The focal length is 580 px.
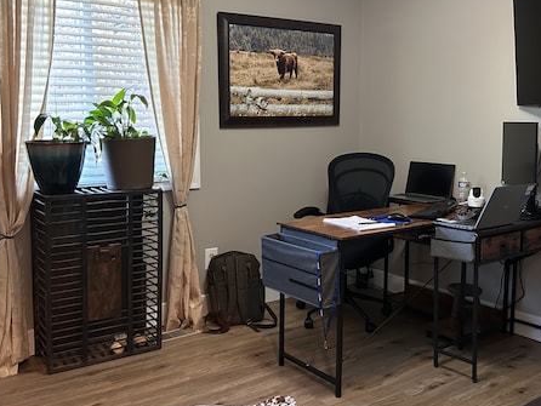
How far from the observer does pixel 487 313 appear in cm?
373

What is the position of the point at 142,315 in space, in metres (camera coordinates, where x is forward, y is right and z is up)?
(3.40, -0.75, -0.66)

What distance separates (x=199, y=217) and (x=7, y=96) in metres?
1.37

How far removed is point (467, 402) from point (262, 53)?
2.49 metres

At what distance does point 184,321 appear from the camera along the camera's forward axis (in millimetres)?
3667

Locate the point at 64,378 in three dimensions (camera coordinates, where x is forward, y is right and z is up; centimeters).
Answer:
(300, -105, -90)

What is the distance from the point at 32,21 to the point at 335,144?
231 centimetres

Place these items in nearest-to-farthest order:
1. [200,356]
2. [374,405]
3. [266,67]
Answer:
[374,405]
[200,356]
[266,67]

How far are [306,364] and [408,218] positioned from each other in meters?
0.95

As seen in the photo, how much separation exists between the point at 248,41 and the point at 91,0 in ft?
3.40

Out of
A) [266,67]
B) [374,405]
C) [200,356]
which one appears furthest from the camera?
[266,67]

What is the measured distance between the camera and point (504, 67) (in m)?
3.50

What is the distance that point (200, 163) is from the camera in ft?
12.3

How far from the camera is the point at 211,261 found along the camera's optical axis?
380cm

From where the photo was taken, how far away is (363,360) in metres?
3.23

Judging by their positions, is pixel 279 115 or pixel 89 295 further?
pixel 279 115

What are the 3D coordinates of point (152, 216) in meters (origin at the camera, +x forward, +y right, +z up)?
(3.42, -0.70, -0.08)

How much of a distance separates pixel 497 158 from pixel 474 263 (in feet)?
3.46

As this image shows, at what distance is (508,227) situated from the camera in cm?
297

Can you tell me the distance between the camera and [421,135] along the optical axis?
4075 millimetres

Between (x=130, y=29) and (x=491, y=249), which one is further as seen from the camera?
(x=130, y=29)

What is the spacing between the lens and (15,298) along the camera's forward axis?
3063 millimetres

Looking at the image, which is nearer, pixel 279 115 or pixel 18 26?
pixel 18 26
